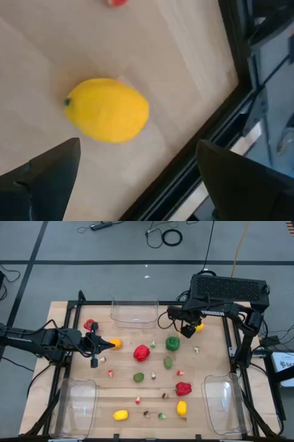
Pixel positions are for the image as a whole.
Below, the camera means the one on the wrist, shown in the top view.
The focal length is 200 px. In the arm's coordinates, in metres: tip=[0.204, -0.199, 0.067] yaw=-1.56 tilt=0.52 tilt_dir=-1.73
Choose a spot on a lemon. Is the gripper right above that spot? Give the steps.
Lemon: pixel (107, 109)
Spot straight below the gripper: (108, 115)
Gap right in the image: about 0.000 m
Gap up in the image: about 0.004 m
Image right, in the arm's axes = (cos(yaw), sin(yaw)) = (cos(-1.56), sin(-1.56)) = (0.011, -1.000)
Image up, in the arm's axes = (-sin(yaw), cos(yaw)) = (1.000, 0.011)
Move = gap right * image right + gap up * image up = 0.000 * (0.011, -1.000) + 0.004 * (1.000, 0.011) = (0.004, 0.000) m
Goal = tip + move = (0.204, -0.199) + (0.004, 0.000) = (0.208, -0.199) m
Distance to move = sqrt(0.004^2 + 0.000^2) = 0.004 m
Lined up (within 0.02 m)? 0.004 < 0.02, so yes
